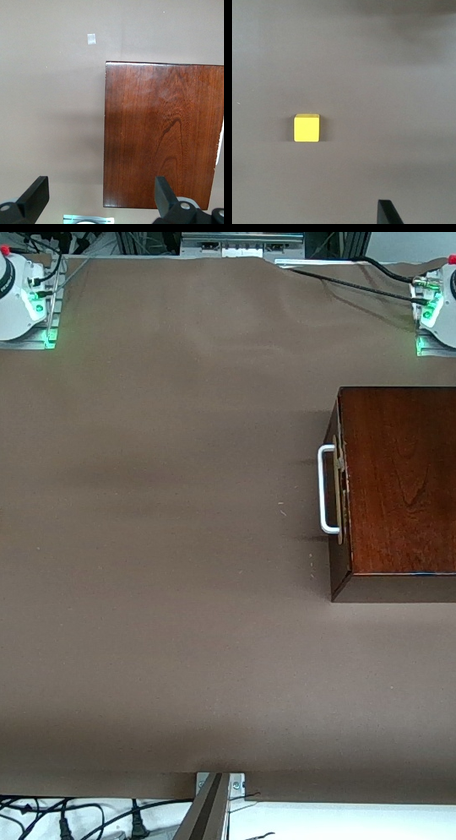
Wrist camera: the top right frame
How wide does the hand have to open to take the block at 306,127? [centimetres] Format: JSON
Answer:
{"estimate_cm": 5.2}
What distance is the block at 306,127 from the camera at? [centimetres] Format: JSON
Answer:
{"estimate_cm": 51.9}
